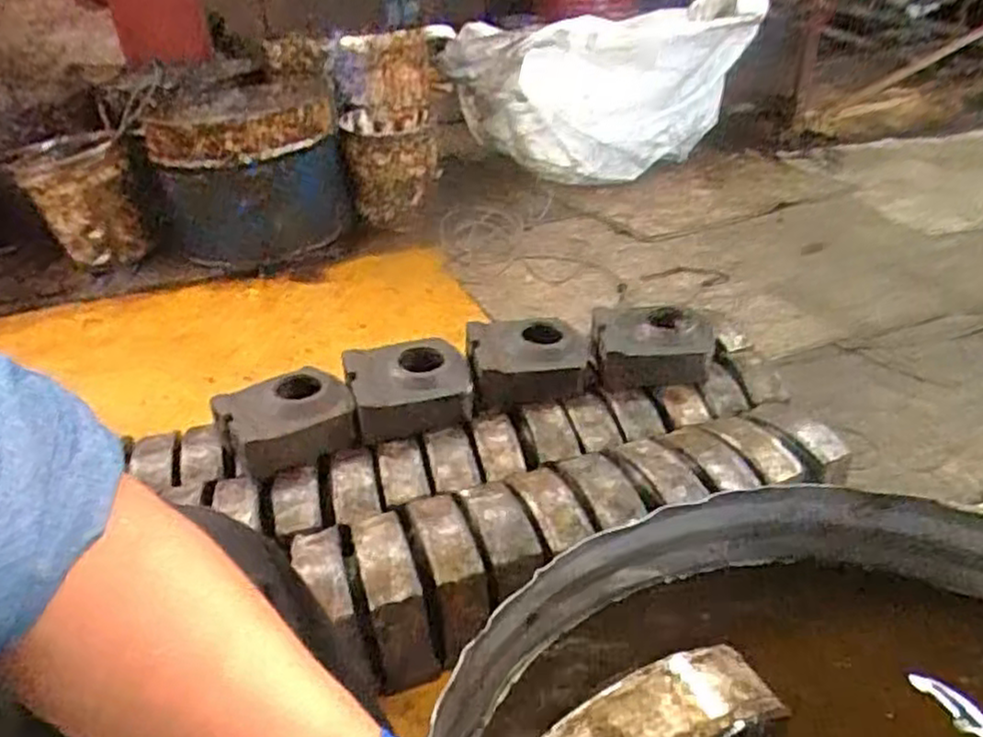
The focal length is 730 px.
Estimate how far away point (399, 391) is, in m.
1.089
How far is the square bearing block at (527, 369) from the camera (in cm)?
120.7
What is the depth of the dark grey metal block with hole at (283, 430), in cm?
107.5
